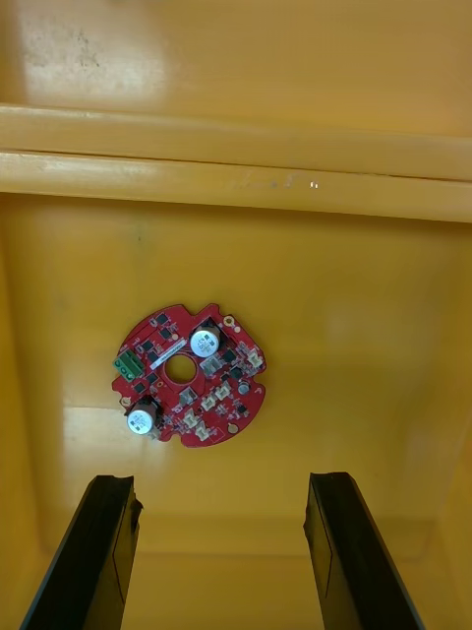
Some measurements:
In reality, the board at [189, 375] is 3.3 in wide.
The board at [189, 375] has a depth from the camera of 9.5 in.
